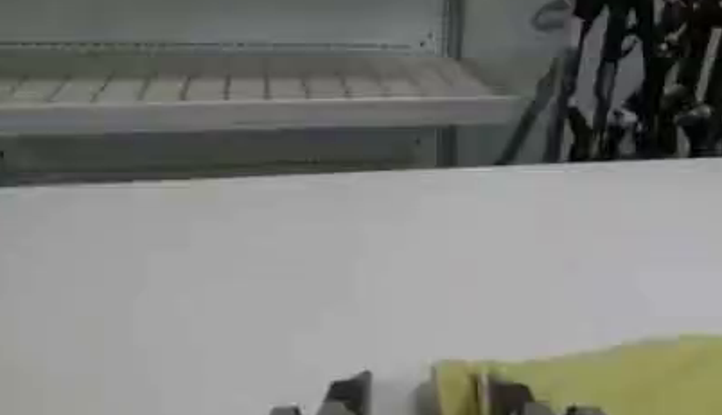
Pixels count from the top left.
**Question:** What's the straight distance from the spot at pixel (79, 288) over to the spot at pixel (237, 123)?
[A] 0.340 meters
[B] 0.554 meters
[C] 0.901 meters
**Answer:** B

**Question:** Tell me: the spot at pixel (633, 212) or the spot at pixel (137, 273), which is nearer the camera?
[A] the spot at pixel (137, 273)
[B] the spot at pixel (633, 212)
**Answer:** A

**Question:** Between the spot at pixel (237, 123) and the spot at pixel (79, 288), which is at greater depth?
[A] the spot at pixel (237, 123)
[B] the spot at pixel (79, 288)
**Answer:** A

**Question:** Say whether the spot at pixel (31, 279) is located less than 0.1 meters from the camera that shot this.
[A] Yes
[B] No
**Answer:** B

